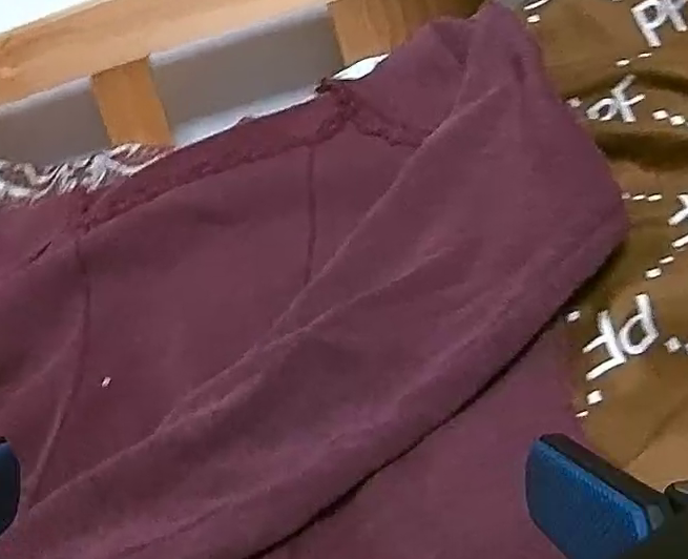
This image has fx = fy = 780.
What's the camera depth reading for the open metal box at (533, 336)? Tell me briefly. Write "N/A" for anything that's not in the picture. N/A
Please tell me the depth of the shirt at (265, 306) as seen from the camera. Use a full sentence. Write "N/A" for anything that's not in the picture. The distance between the lens and the shirt at (265, 306) is 36.8 cm.
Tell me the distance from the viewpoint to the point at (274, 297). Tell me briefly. The depth at the point at (274, 297) is 36.9 cm.
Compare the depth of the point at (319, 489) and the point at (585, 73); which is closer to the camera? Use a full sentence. Of the point at (319, 489) and the point at (585, 73), the lower depth value goes to the point at (319, 489).
